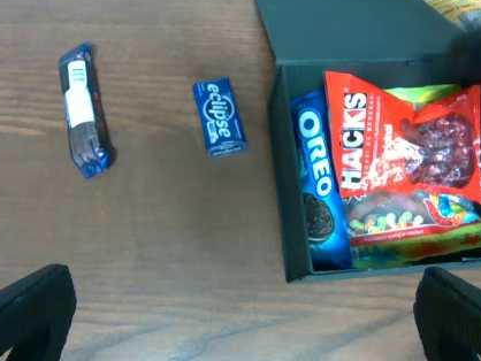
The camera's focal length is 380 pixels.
side shift to align with the red packet at (406,150): right by 14.8 centimetres
fingertip-to-small blue Eclipse box at (224,140) distance: 26.9 centimetres
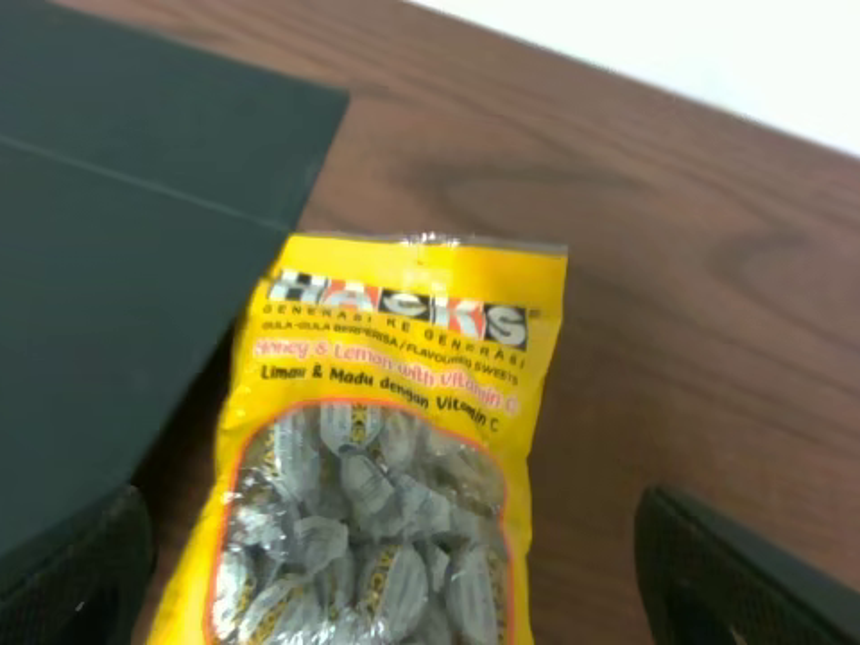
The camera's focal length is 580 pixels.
side shift to align with the yellow packet at (362,536): left by 0.6 centimetres
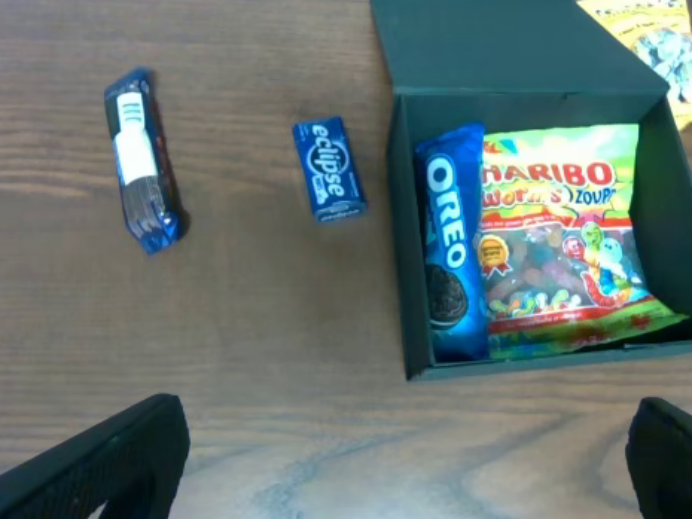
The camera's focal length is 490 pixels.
side shift to align with the box at (500,57): right by 7.3 centimetres
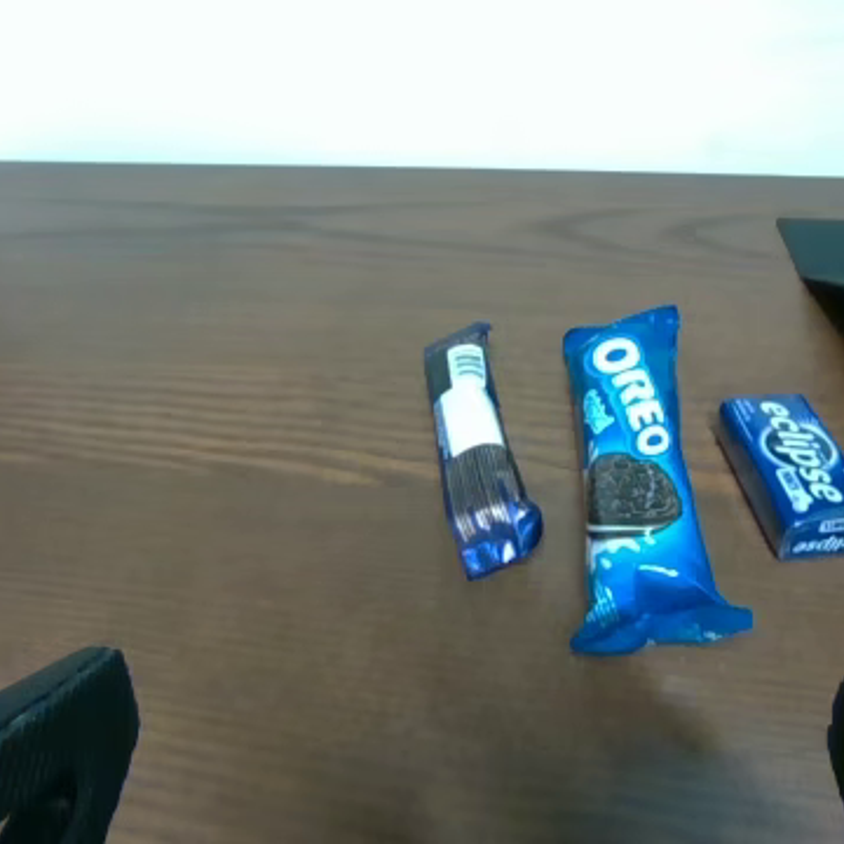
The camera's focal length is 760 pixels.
side shift to align with the small blue Eclipse box at (817,512): right by 12.8 centimetres
